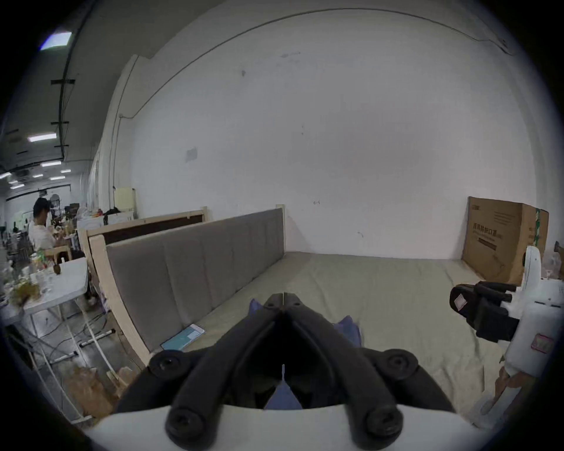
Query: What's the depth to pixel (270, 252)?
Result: 106.4 cm
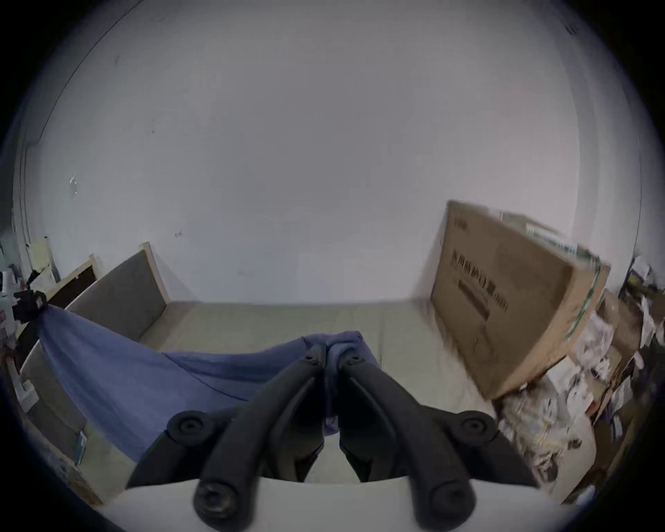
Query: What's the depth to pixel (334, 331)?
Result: 76.7 cm
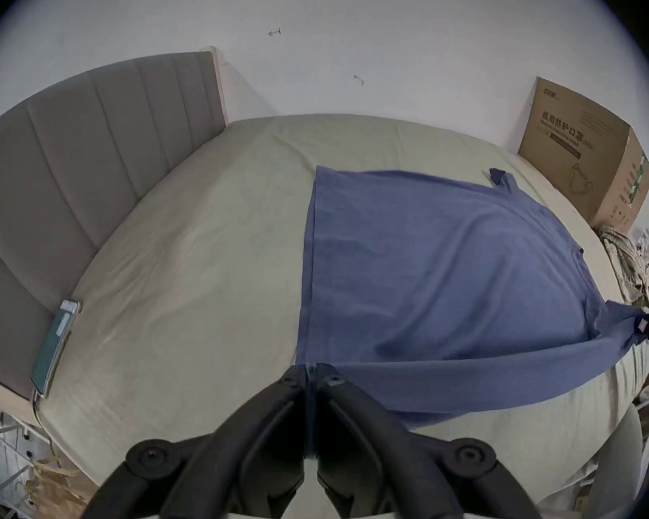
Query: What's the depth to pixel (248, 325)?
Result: 20.8 cm
